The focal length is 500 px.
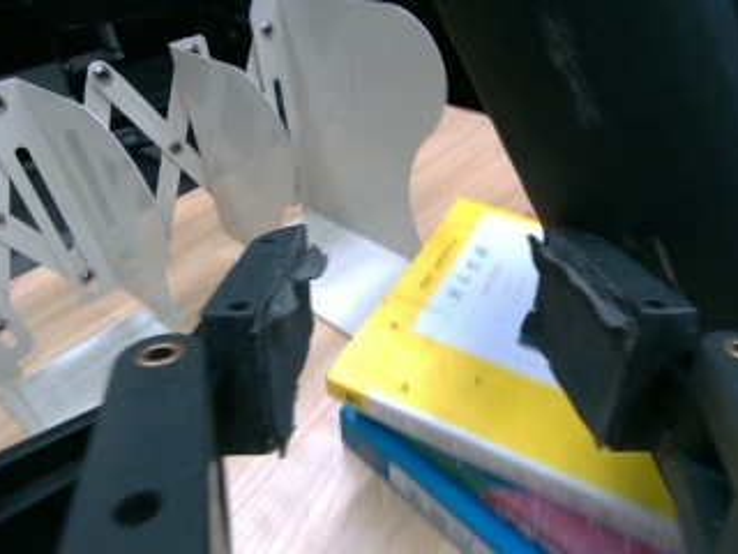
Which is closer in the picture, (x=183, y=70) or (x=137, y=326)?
(x=183, y=70)

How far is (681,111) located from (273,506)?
22.8 cm

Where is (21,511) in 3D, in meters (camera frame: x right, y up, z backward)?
(-0.043, -0.029, -0.064)

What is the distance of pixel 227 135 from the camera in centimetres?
29.8

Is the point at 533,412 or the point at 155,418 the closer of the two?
the point at 155,418

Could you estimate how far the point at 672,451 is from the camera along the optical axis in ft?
0.244

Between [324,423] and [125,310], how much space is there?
0.567ft

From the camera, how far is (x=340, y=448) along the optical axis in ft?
0.855

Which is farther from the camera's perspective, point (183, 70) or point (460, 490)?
point (183, 70)

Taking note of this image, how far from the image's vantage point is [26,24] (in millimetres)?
1590

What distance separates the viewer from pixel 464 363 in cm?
21.7

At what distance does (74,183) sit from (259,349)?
24.7cm

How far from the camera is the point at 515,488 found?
18.9 centimetres

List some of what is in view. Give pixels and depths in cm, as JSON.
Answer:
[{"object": "yellow book", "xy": [480, 347], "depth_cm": 22.3}, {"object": "blue book", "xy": [423, 485], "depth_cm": 21.6}]

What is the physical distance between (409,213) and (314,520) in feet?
0.664

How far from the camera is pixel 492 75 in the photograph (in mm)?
121

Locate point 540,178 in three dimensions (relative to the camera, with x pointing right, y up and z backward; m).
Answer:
(0.045, 0.025, -0.128)

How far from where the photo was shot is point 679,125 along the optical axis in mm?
99
